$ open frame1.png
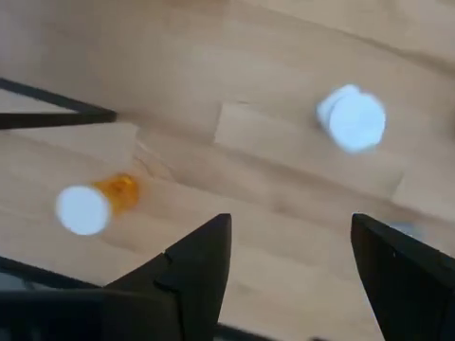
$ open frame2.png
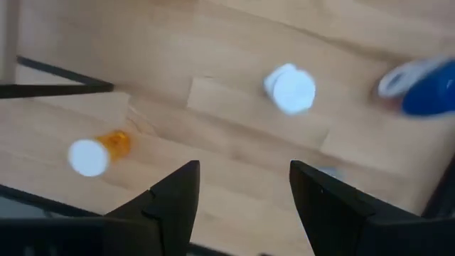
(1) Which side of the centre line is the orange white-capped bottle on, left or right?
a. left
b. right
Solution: a.
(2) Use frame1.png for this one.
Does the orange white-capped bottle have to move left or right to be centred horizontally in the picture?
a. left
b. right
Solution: b.
